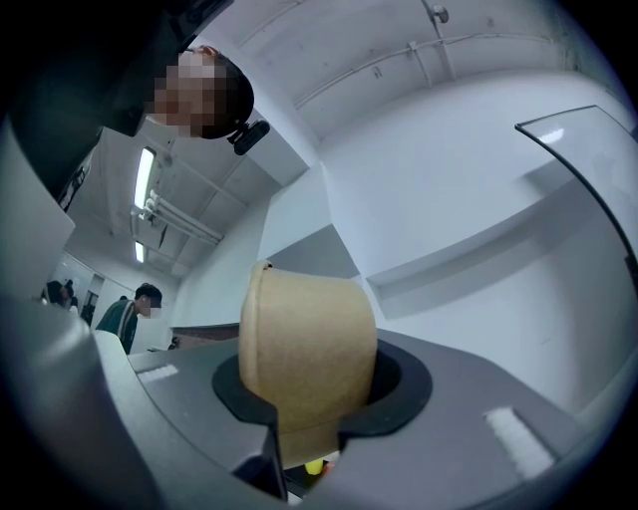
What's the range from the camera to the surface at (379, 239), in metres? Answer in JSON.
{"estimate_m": 0.557}
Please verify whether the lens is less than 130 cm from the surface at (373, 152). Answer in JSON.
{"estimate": true}
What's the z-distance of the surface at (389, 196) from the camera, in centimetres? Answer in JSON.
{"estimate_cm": 61.5}
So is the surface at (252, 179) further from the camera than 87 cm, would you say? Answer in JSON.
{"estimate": true}
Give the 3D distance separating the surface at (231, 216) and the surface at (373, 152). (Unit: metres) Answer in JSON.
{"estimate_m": 2.229}
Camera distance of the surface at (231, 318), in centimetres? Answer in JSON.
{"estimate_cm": 100.1}
